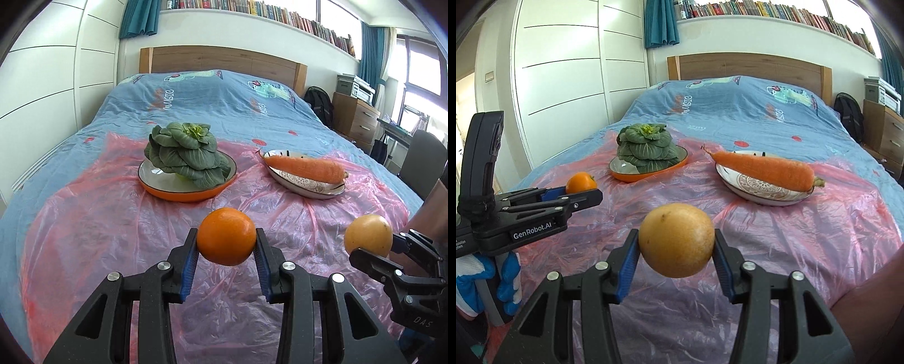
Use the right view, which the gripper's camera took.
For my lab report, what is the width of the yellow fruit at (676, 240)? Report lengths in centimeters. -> Around 4.7 centimeters, I'd say.
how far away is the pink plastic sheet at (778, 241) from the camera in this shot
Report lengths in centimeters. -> That's 15.4 centimeters.
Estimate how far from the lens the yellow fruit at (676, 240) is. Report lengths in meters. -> 0.091 meters or so.
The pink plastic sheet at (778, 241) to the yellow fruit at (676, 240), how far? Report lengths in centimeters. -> 13.0 centimeters
